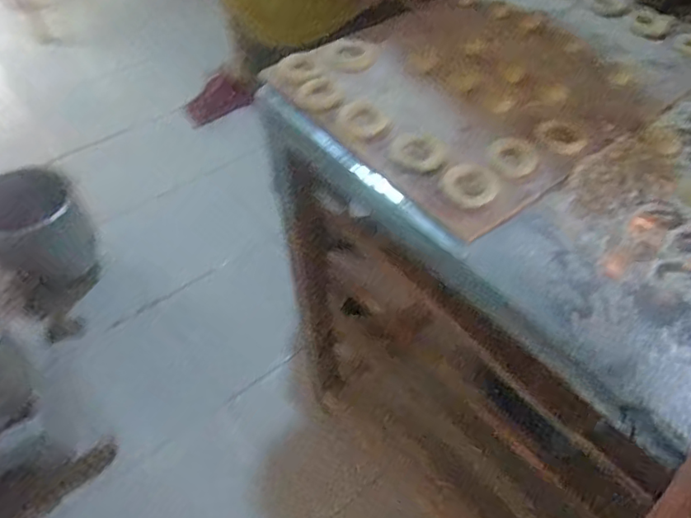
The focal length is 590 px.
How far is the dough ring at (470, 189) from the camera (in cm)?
67.8
